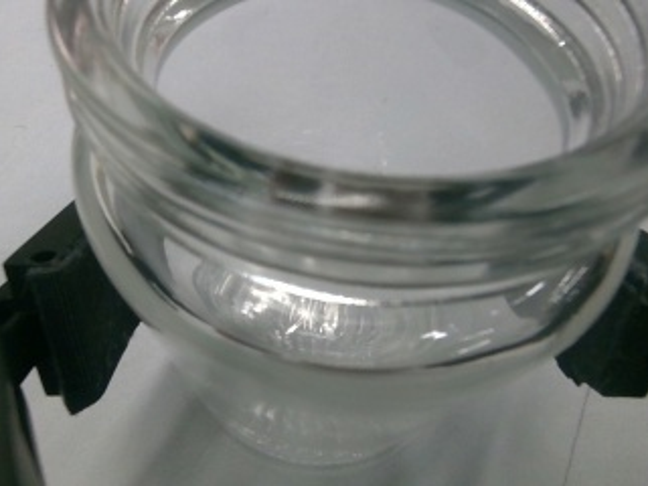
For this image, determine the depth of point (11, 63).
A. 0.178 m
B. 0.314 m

A. 0.178 m

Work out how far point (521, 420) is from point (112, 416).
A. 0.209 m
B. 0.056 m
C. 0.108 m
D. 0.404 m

C. 0.108 m

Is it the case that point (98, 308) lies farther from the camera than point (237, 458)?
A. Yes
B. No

B. No

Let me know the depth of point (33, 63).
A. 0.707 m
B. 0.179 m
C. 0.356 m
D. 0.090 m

B. 0.179 m

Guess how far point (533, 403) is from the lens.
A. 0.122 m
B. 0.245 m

A. 0.122 m

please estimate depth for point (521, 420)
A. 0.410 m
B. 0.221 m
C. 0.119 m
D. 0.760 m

C. 0.119 m

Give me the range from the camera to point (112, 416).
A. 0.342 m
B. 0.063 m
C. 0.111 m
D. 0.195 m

C. 0.111 m

